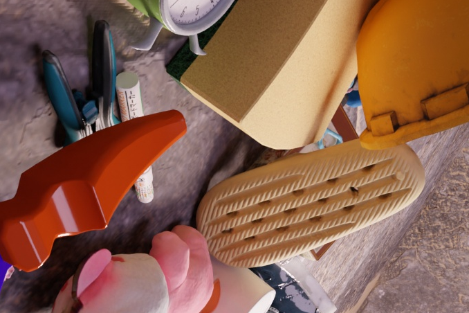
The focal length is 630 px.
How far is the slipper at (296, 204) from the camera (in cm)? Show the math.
Edges: (205, 238), (418, 158)
Physical span across the line of sight ≈ 24.1 cm
Span in the image = sqrt((418 - 205)^2 + (238 - 158)^2) = 228 px
Depth = focal length * physical span / span in the image = 630 * 24.1 / 228 = 66.6 cm
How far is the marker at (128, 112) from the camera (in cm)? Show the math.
Edges: (125, 71), (144, 203)
Physical span across the line of sight ≈ 10.3 cm
Span in the image = sqrt((144 - 125)^2 + (203 - 71)^2) = 133 px
Depth = focal length * physical span / span in the image = 630 * 10.3 / 133 = 48.8 cm
